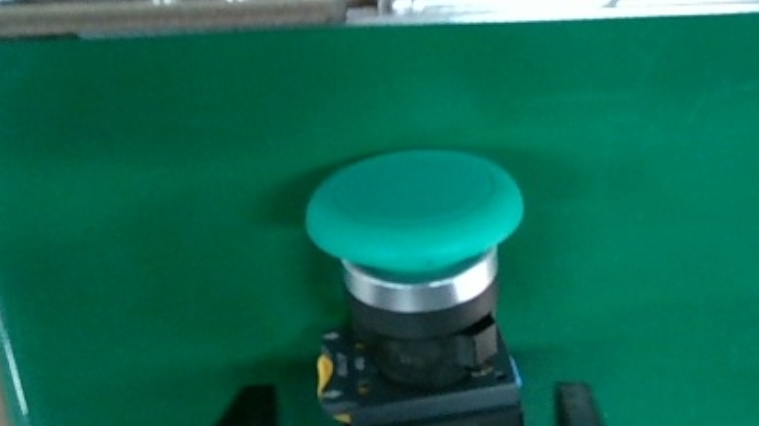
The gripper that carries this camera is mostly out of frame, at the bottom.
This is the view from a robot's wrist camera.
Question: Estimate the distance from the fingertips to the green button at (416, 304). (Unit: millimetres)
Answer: Distance is 41 millimetres.

